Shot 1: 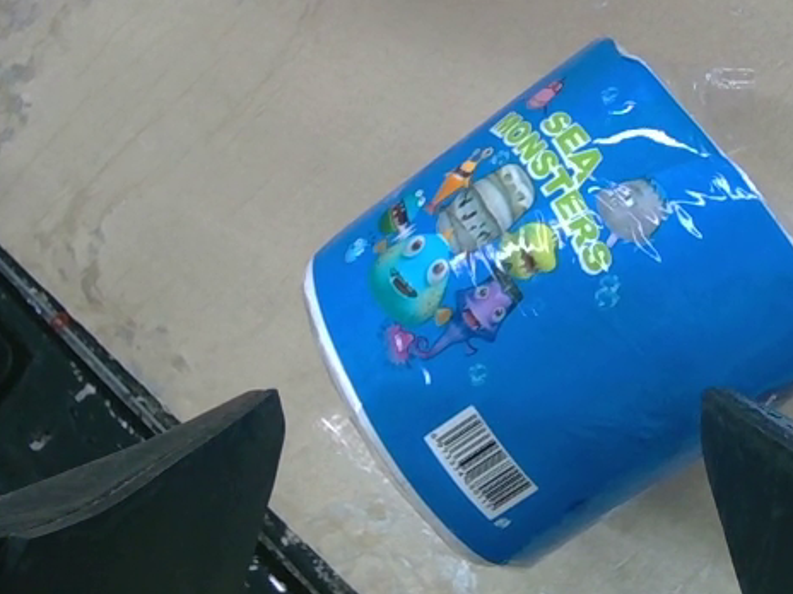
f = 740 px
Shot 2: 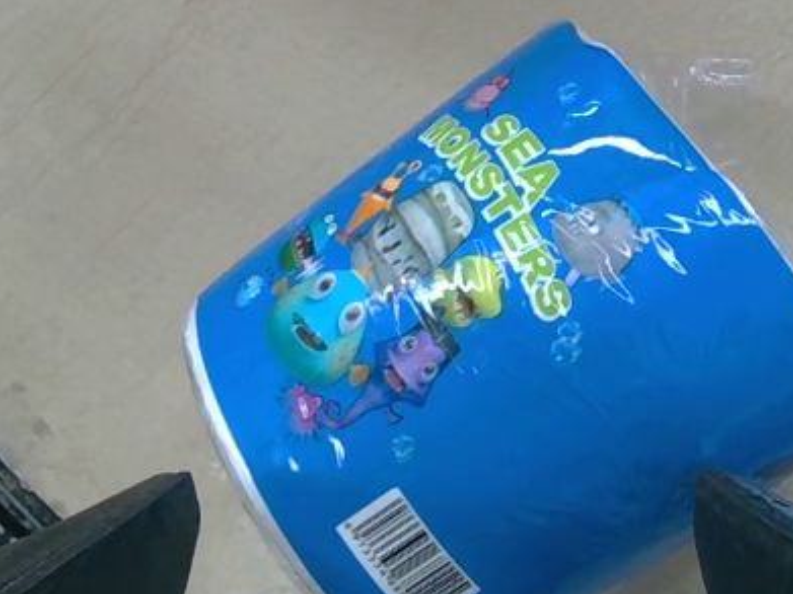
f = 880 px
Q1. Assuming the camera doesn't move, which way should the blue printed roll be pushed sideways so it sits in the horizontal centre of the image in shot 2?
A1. left

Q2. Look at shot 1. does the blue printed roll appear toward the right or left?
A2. right

